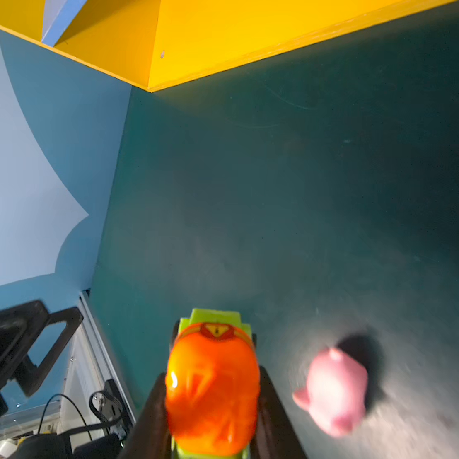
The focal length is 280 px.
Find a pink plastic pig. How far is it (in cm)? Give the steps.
Pixel: (332, 395)
Edges: (314, 420), (358, 362)
Size in pixels = sqrt((358 - 314)**2 + (420 - 362)**2) = 73 px
True size ~ 4.0 cm
Distance = focal length * true size / size in pixels = 280 * 4.0 / 73 = 15.3 cm
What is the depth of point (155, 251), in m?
0.358
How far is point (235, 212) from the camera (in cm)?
25.3
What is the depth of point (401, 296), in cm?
15.0
